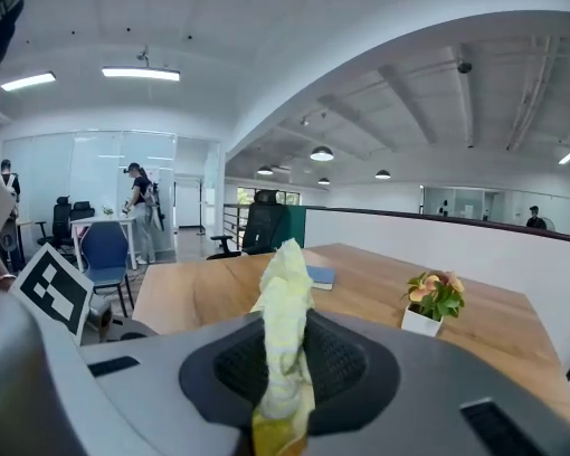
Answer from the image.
> Which object, the cloth located at (286, 304) or point (252, 94), has more distance to the camera?
Point (252, 94)
> Which object lies further away from the lens, point (317, 233) or point (359, 92)?
Point (359, 92)
> I'd like to know which is nearer the camera: point (190, 303) or point (203, 78).
Point (190, 303)
> What depth would a depth sensor at the camera report for point (316, 220)?
Roughly 128 centimeters
